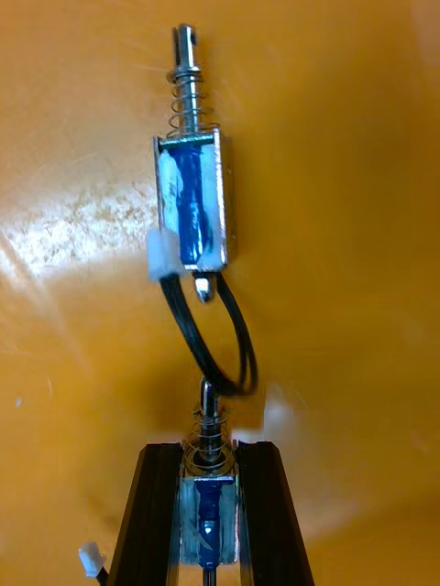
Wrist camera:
> The spot at (416, 135) is how far from the camera? Round it.
9 cm.
> The spot at (42, 312) is how far from the camera? Round it.
10 cm.
> The spot at (332, 174) is how far from the camera? Round it.
9 cm.
> The spot at (322, 178) is how far from the camera? Round it.
9 cm.
> The spot at (284, 17) is how far from the camera? Round it.
8 cm.
> The spot at (199, 211) is how far from the camera? Round it.
8 cm.
> The spot at (23, 336) is how far from the camera? Round it.
11 cm.
